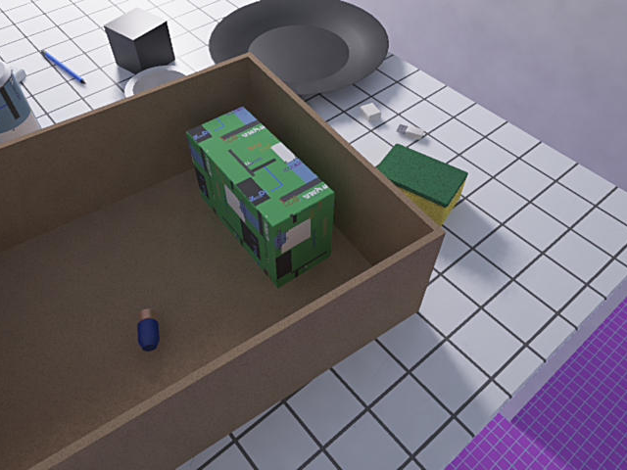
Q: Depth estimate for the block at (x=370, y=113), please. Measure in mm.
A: 656 millimetres.
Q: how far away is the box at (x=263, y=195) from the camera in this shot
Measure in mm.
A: 447 millimetres.
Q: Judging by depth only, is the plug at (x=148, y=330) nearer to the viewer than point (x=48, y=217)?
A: Yes.
